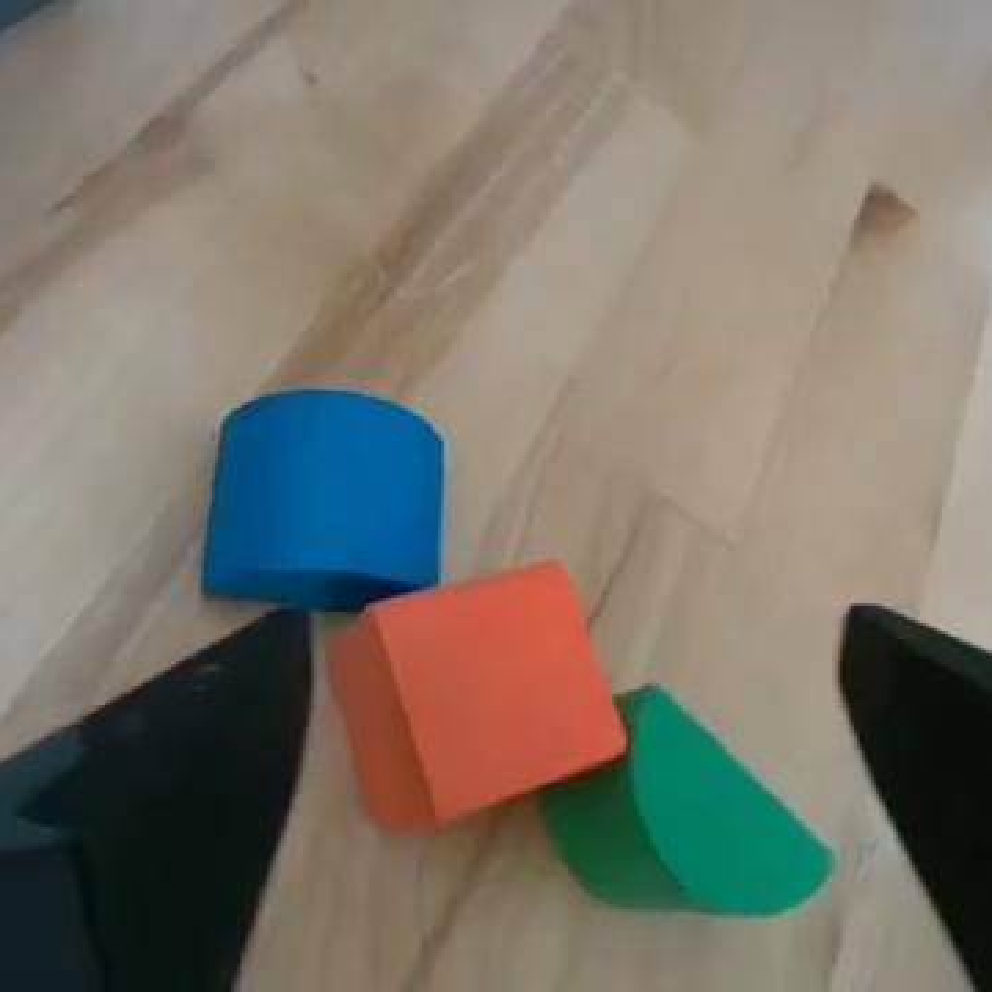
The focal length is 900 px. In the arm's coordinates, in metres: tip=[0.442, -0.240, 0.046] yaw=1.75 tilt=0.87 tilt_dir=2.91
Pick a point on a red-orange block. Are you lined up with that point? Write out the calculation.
Red-orange block: pixel (472, 693)
Where the gripper would land if lowered straight down: (522, 682)
Error right in the picture ≈ -0.006 m
Error up in the picture ≈ -0.002 m
Picture right, in the arm's axes = (cos(yaw), sin(yaw)) = (cos(1.75), sin(1.75)) = (-0.178, 0.984)
Picture up, in the arm's axes = (-sin(yaw), cos(yaw)) = (-0.984, -0.178)
Move = error right × picture right + error up × picture up = -0.006 × (-0.178, 0.984) + (-0.002) × (-0.984, -0.178) = (0.003, -0.006) m
New position = tip + move = (0.442, -0.240) + (0.003, -0.006) = (0.445, -0.246) m
Length of the move = √(0.003² + (-0.006)²) = 0.007 m
Lined up (within 0.02 m)? 0.007 < 0.02, so yes
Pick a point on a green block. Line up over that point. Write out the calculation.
Green block: pixel (684, 814)
Where the gripper would land if lowered straight down: (522, 682)
Error right in the picture ≈ 0.025 m
Error up in the picture ≈ -0.016 m
Picture right, in the arm's axes = (cos(yaw), sin(yaw)) = (cos(1.75), sin(1.75)) = (-0.178, 0.984)
Picture up, in the arm's axes = (-sin(yaw), cos(yaw)) = (-0.984, -0.178)
Move = error right × picture right + error up × picture up = 0.025 × (-0.178, 0.984) + (-0.016) × (-0.984, -0.178) = (0.011, 0.027) m
New position = tip + move = (0.442, -0.240) + (0.011, 0.027) = (0.453, -0.213) m
Length of the move = √(0.011² + 0.027²) = 0.029 m
Lined up before the move (within 0.02 m)? 0.029 ≥ 0.02, so no
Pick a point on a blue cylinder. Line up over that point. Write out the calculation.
Blue cylinder: pixel (321, 494)
Where the gripper would land if lowered straight down: (522, 682)
Error right in the picture ≈ -0.027 m
Error up in the picture ≈ 0.027 m
Picture right, in the arm's axes = (cos(yaw), sin(yaw)) = (cos(1.75), sin(1.75)) = (-0.178, 0.984)
Picture up, in the arm's axes = (-sin(yaw), cos(yaw)) = (-0.984, -0.178)
Move = error right × picture right + error up × picture up = -0.027 × (-0.178, 0.984) + 0.027 × (-0.984, -0.178) = (-0.022, -0.031) m
New position = tip + move = (0.442, -0.240) + (-0.022, -0.031) = (0.420, -0.271) m
Length of the move = √((-0.022)² + (-0.031)²) = 0.038 m
Lined up before the move (within 0.02 m)? 0.038 ≥ 0.02, so no
